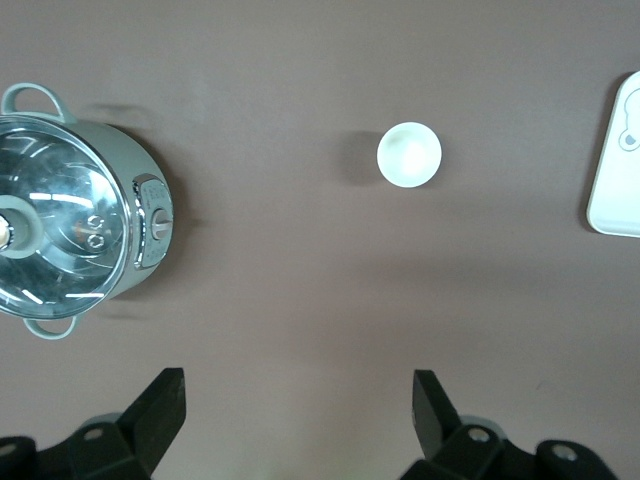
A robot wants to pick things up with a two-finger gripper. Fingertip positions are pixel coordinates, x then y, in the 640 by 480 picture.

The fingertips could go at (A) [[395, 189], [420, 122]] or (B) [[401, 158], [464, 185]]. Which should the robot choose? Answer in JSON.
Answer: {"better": "A", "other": "finger_hits_object"}

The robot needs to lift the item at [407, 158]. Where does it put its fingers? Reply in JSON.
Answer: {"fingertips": [[403, 120], [405, 190]]}

